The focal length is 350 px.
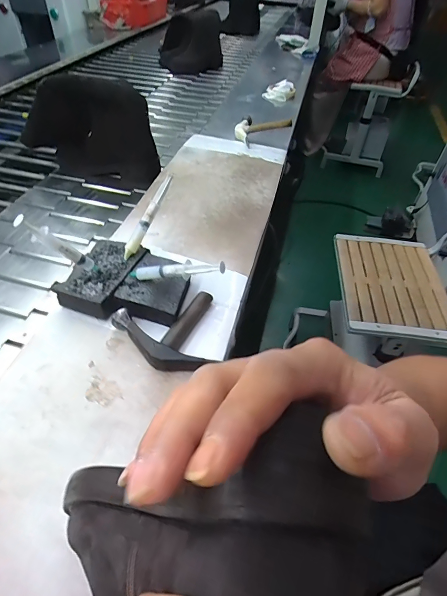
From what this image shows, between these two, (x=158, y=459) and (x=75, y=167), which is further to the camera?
(x=75, y=167)

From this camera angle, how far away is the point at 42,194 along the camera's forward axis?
31.06 inches

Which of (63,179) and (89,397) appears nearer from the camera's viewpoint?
(89,397)

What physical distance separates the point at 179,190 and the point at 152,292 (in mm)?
290

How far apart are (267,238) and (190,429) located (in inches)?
60.51

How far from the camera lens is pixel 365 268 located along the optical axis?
0.99m

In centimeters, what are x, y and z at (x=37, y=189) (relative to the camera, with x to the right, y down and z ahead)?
(-42.4, -24.7, 79.9)

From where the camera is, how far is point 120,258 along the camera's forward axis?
52.0 centimetres

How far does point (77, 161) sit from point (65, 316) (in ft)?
1.88

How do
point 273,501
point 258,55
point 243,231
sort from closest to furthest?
1. point 273,501
2. point 243,231
3. point 258,55

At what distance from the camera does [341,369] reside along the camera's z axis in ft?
0.54

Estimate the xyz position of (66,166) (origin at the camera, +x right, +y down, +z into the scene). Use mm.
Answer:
(-405, -341, 907)

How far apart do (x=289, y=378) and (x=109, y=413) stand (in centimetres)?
31.5

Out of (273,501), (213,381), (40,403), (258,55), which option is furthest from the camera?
(258,55)

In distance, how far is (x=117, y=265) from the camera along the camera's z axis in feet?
1.66

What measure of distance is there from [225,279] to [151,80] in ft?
4.03

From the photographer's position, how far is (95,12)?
5.970 feet

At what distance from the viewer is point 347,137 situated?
84.44 inches

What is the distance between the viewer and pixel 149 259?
0.52m

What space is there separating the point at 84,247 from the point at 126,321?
29.9 centimetres

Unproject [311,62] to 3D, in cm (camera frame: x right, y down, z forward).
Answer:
(40.8, -109.2, 162.7)

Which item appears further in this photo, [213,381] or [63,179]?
[63,179]

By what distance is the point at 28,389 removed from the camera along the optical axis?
40.8 cm
